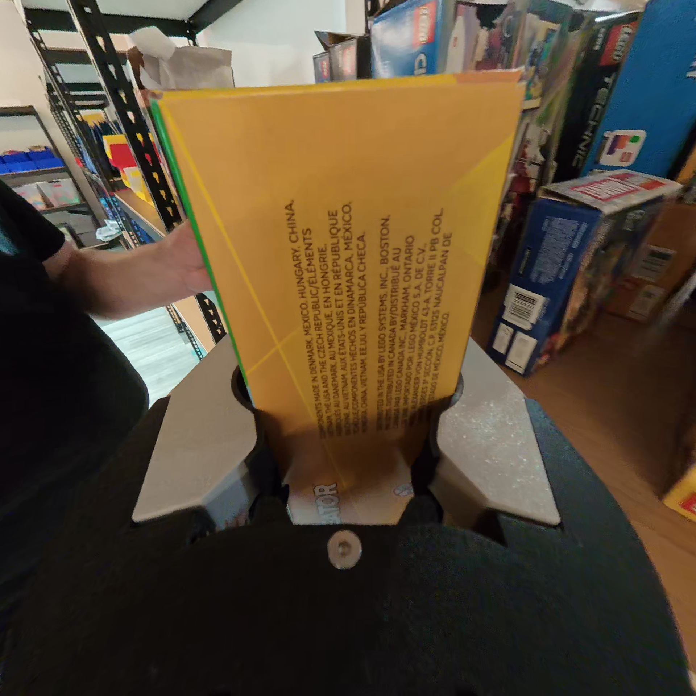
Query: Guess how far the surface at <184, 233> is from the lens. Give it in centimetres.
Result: 31.0 cm, roughly.
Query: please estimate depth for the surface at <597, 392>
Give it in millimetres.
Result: 245 mm from the camera.
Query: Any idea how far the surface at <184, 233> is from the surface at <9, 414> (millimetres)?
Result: Roughly 218 mm in a straight line.
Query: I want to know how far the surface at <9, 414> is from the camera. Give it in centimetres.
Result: 24.4 cm or so.
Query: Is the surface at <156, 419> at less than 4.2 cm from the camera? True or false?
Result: false
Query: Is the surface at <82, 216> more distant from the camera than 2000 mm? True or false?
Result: true
